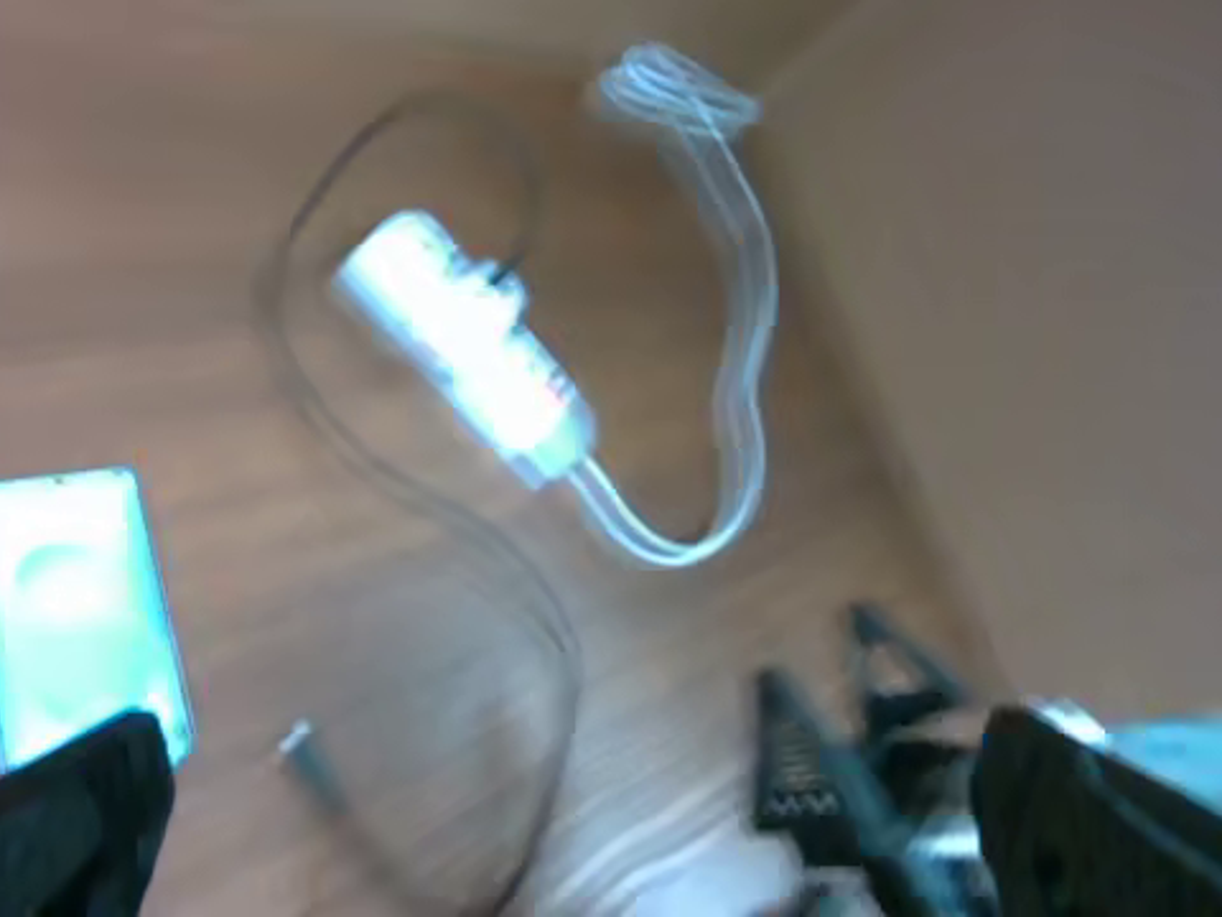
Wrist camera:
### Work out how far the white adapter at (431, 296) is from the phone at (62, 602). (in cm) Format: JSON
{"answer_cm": 28.8}

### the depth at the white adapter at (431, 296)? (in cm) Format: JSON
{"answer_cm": 56.0}

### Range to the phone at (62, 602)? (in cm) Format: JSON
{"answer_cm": 38.3}

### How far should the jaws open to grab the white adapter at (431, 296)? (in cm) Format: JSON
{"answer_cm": 8.9}

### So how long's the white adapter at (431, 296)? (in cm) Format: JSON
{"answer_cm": 21.2}

